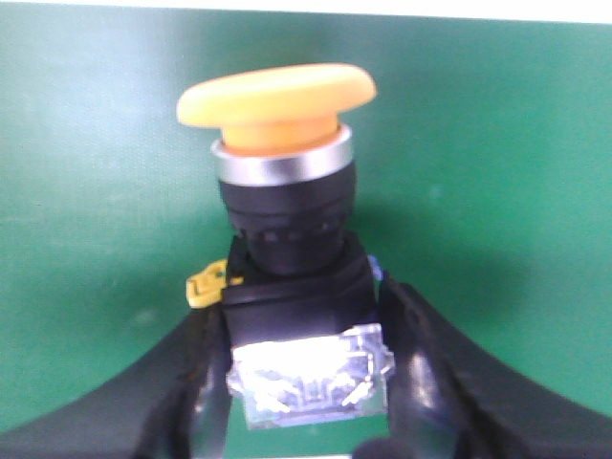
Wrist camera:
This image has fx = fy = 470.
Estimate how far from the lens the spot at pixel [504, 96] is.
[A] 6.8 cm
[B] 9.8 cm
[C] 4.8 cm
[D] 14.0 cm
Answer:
D
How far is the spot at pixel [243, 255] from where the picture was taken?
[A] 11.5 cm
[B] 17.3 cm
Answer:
A
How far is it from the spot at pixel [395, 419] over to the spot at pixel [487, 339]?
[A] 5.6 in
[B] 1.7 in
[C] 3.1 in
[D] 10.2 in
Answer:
C
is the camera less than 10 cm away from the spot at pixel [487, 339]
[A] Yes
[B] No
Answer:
B
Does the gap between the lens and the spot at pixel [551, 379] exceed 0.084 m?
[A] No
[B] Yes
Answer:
B
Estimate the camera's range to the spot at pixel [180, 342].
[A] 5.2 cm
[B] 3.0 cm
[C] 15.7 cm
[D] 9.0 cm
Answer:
D
